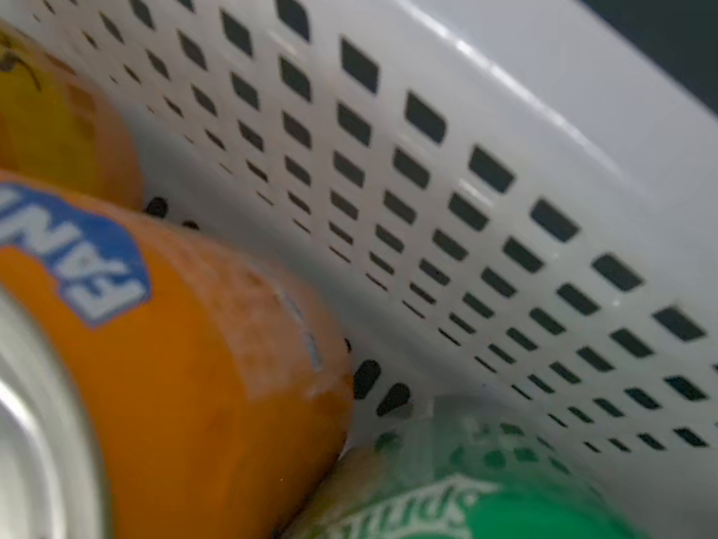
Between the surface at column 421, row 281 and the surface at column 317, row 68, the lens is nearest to the surface at column 317, row 68.
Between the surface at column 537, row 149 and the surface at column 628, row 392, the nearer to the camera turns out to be the surface at column 537, row 149.
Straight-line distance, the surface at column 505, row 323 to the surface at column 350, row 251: 3.9cm.
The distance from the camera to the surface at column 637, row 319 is 8.6cm.
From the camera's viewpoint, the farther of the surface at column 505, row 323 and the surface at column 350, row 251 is the surface at column 350, row 251.
